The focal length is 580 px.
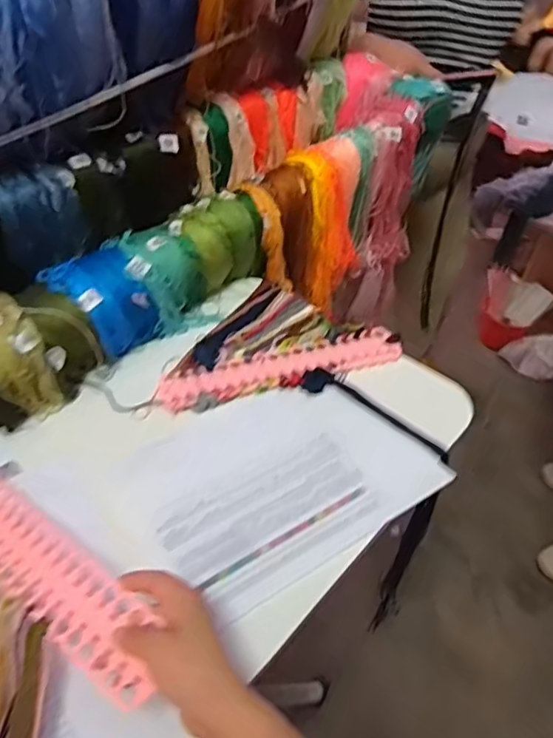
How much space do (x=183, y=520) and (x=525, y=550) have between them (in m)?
1.250

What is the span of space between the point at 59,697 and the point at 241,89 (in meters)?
0.833

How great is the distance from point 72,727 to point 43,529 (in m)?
0.153

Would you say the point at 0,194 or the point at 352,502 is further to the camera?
the point at 0,194

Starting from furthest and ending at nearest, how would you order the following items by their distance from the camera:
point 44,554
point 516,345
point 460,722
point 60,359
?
point 516,345 > point 460,722 > point 60,359 > point 44,554

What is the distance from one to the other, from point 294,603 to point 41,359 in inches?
14.13

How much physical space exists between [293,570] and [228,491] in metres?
0.105

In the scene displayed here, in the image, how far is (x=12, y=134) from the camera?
0.684 meters

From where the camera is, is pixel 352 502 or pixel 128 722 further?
pixel 352 502

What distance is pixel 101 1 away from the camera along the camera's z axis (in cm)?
66.7

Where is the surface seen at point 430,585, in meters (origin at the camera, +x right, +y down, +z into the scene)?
(0.397, 0.556, 1.499)

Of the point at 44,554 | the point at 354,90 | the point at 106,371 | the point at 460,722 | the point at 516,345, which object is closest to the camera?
the point at 44,554

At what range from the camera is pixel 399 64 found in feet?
3.360

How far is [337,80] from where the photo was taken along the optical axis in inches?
40.21

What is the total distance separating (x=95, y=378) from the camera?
2.248 ft

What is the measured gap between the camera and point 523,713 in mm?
1441

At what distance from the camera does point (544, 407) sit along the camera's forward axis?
6.165 ft

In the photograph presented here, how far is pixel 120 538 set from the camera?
538 mm

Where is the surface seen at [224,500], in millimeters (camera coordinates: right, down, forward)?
(-51, 129, 573)

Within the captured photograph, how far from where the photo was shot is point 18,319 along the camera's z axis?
2.019 feet

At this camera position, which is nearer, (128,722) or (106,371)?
(128,722)

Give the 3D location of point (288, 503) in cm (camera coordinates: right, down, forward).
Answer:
(1.2, 13.2, 57.0)

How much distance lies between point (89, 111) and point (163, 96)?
0.123 m
